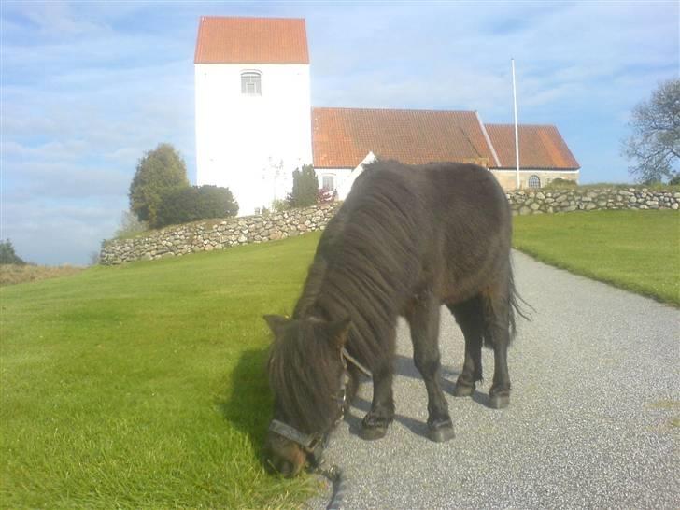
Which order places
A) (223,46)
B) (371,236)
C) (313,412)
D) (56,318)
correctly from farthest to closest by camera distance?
(223,46) > (56,318) > (371,236) > (313,412)

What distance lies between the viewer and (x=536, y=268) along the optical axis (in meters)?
15.6

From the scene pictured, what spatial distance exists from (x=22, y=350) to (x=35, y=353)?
1.26 ft

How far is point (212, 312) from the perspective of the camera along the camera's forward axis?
1023cm

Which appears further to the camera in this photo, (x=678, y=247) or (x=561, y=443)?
(x=678, y=247)

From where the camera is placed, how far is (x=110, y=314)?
1055cm

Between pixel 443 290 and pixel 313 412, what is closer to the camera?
pixel 313 412

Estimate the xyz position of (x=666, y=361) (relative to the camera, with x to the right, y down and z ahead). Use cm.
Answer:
(295, 96, 602)

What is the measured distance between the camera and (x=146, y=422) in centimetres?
474

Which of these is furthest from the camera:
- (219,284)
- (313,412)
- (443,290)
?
(219,284)

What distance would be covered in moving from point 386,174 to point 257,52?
38393mm

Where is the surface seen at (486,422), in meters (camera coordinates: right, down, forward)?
(1.00, 1.15, 4.57)

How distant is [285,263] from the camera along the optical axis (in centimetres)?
1822

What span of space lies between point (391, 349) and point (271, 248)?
2187 centimetres

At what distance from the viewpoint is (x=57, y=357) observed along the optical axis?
24.2 feet

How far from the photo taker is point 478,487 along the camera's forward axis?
3488mm

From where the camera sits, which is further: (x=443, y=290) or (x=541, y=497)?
(x=443, y=290)

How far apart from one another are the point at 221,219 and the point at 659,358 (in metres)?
25.4

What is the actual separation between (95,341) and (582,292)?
7737 mm

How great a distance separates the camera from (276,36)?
41.9m

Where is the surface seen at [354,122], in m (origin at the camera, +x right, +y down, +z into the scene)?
(0.98, -8.94, 45.09)

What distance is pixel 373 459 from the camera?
4004 mm

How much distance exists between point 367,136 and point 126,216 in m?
16.4
